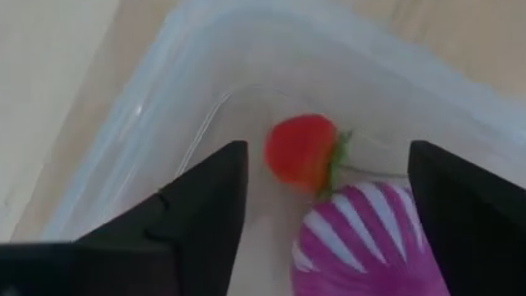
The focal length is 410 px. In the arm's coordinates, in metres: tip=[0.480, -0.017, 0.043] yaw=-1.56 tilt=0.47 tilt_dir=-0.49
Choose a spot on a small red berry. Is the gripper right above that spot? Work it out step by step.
Small red berry: pixel (303, 151)
Going straight down, the gripper lands at: (299, 151)
Offset right in the picture ≈ 0.002 m
Offset up in the picture ≈ 0.000 m
Picture right, in the arm's axes = (cos(yaw), sin(yaw)) = (cos(-1.56), sin(-1.56)) = (0.011, -1.000)
Picture up, in the arm's axes = (-sin(yaw), cos(yaw)) = (1.000, 0.011)
Move = offset right × picture right + offset up × picture up = 0.002 × (0.011, -1.000) + 0.000 × (1.000, 0.011) = (0.000, -0.002) m
Target = tip + move = (0.480, -0.017) + (0.000, -0.002) = (0.480, -0.019) m
Length of the move = √(0.000² + (-0.002)²) = 0.002 m
Lined up (within 0.02 m)? 0.002 < 0.02, so yes
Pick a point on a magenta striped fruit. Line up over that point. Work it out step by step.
Magenta striped fruit: pixel (373, 243)
Going straight down, the gripper lands at: (299, 151)
Offset right in the picture ≈ 0.016 m
Offset up in the picture ≈ -0.025 m
Picture right, in the arm's axes = (cos(yaw), sin(yaw)) = (cos(-1.56), sin(-1.56)) = (0.011, -1.000)
Picture up, in the arm's axes = (-sin(yaw), cos(yaw)) = (1.000, 0.011)
Move = offset right × picture right + offset up × picture up = 0.016 × (0.011, -1.000) + (-0.025) × (1.000, 0.011) = (-0.025, -0.016) m
Target = tip + move = (0.480, -0.017) + (-0.025, -0.016) = (0.455, -0.033) m
Length of the move = √((-0.025)² + (-0.016)²) = 0.030 m
Lined up already (within 0.02 m)? 0.030 ≥ 0.02, so no
